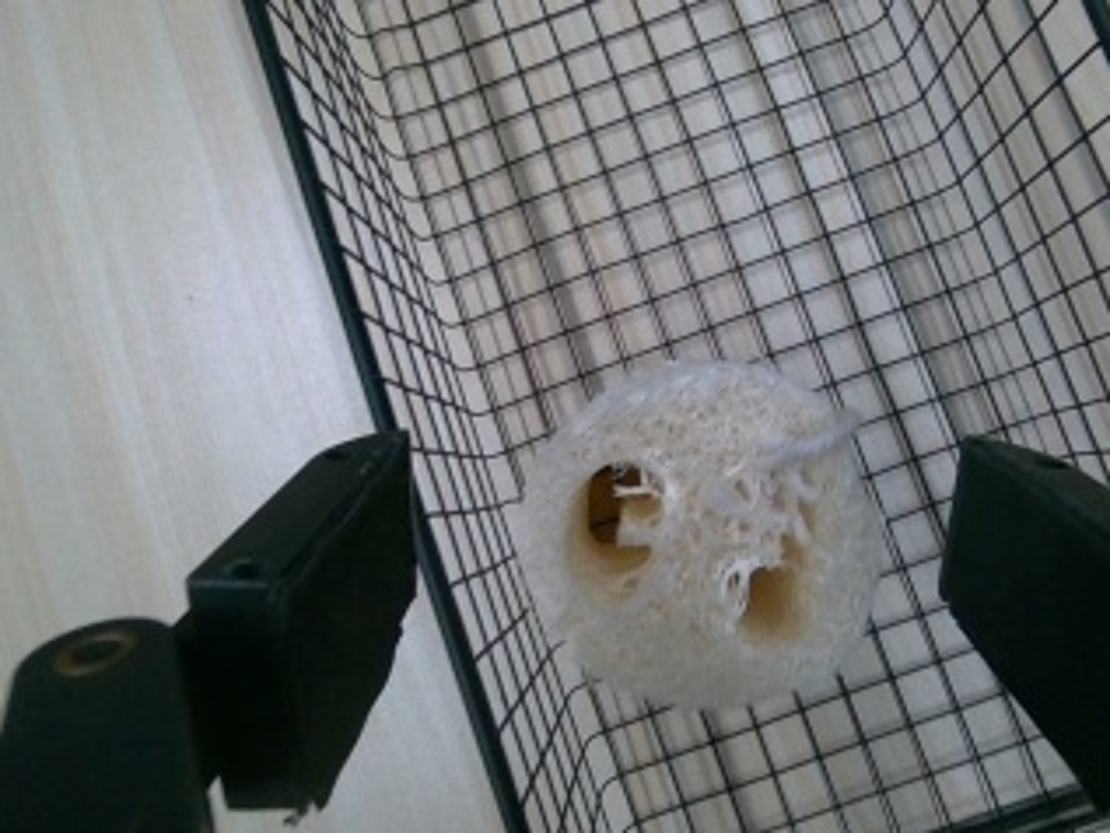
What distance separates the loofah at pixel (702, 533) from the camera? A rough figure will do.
5 in
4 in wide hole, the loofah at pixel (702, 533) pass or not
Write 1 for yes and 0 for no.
1
